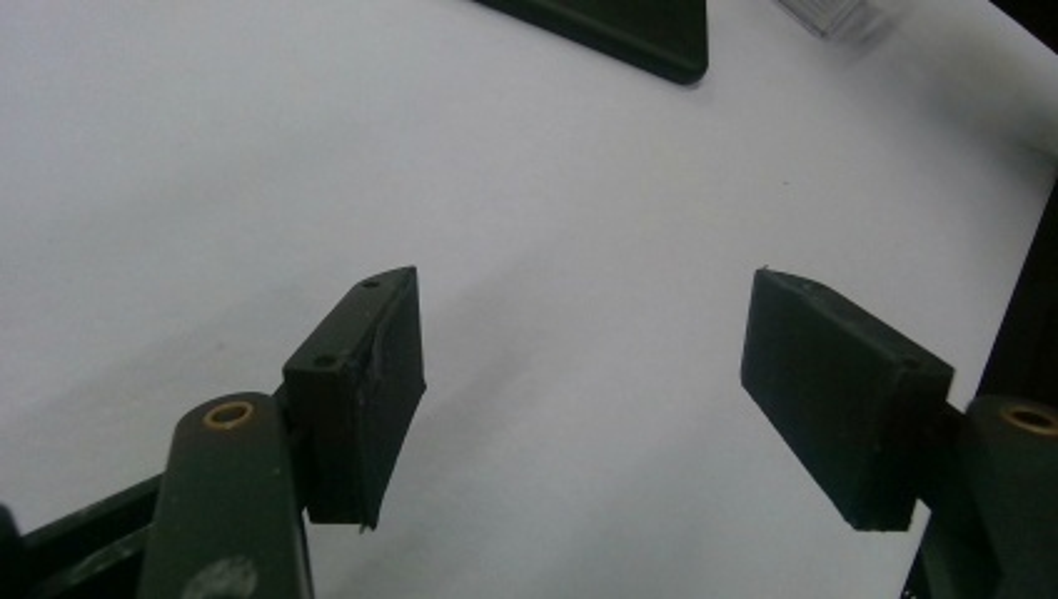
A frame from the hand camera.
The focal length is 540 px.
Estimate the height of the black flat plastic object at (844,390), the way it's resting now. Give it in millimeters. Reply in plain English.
Its top is 90 millimetres up.
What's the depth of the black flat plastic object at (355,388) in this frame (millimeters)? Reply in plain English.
It's 86 millimetres away.
